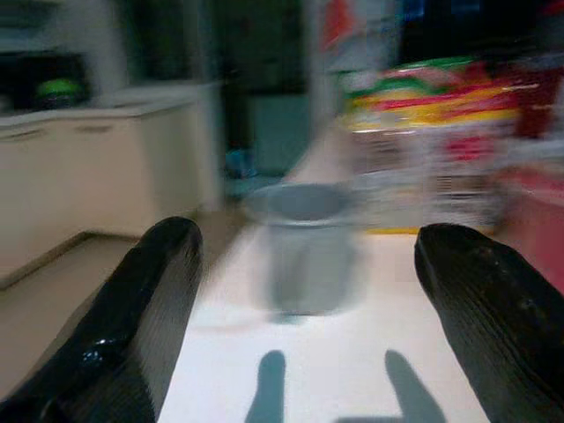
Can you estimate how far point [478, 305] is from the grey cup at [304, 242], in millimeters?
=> Roughly 162mm.
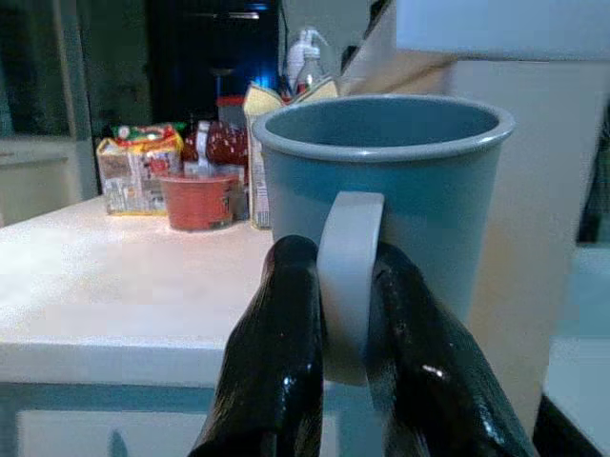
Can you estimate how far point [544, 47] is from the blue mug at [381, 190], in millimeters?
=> Roughly 196mm.
